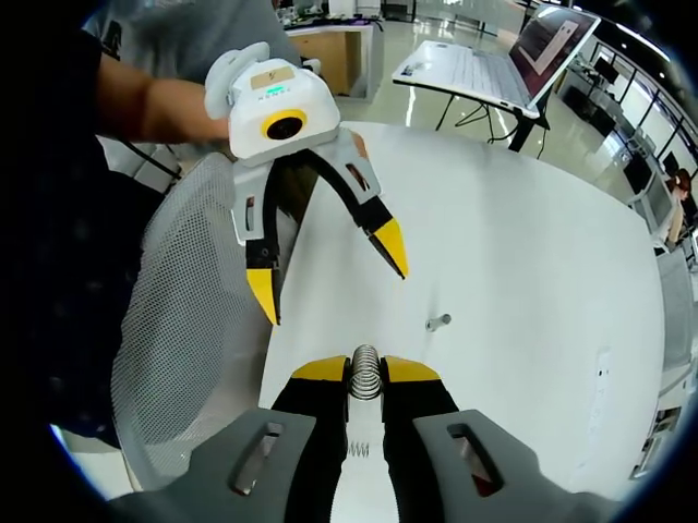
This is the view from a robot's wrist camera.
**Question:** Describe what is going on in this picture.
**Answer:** In a bright office, a gripper with yellow tips holds a metal spring over a white table while a second gripper is open nearby beside a person's arm.

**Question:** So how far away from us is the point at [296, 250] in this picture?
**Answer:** Around 32.1 centimetres.

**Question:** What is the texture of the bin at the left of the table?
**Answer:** It has a fine mesh texture full of tiny holes.

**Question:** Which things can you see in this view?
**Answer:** I can see two grippers with yellow tips, springs, a small metal cylinder, a white table, a mesh bin, a laptop and part of a person.

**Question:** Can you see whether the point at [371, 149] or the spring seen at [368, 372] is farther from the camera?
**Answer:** The point at [371, 149].

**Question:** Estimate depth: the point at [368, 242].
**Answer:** Around 32.2 centimetres.

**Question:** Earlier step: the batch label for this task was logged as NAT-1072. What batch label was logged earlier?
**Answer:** The batch label logged earlier was NAT-1072.

